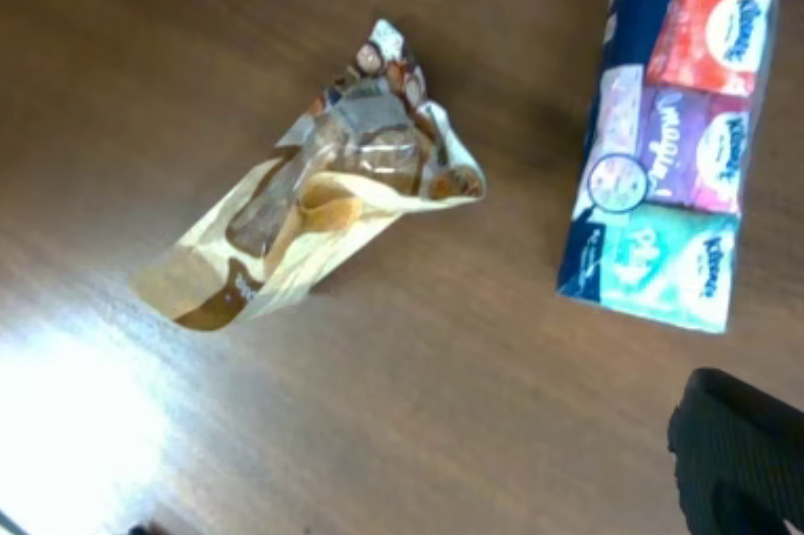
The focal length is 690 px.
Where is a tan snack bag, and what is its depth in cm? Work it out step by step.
Position in the image: (369, 163)
Opposite edges: (222, 326), (435, 104)
Span in the image = sqrt((435 - 222)**2 + (326 - 104)**2) = 308 px
Actual span ~ 17.3 cm
Distance = focal length * actual span / span in the image = 690 * 17.3 / 308 = 38.8 cm
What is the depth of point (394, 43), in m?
0.40
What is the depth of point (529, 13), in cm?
39.0
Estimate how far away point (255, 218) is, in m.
0.41
